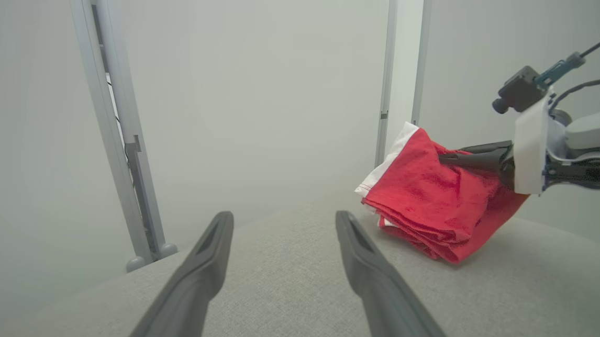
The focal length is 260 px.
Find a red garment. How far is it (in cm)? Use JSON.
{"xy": [448, 204], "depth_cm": 31.1}
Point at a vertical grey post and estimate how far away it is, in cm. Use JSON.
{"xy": [392, 16], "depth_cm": 96.5}
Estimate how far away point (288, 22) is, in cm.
68.7
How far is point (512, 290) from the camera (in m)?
0.273
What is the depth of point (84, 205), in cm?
47.8
